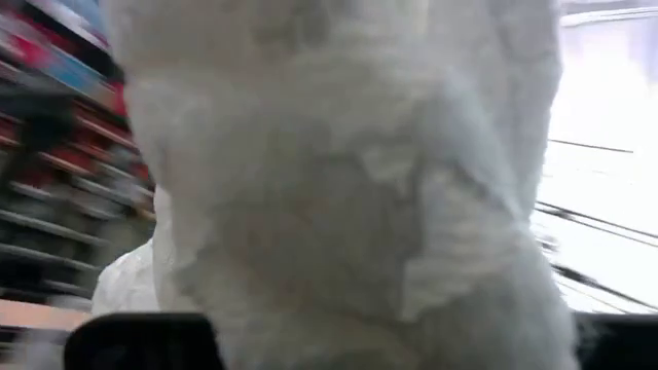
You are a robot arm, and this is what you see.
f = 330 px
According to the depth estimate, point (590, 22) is 2.38 metres from the camera.
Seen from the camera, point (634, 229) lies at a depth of 2.28 metres.
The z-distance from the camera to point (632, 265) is 2.20 metres.
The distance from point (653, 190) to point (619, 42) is 1.07 metres.
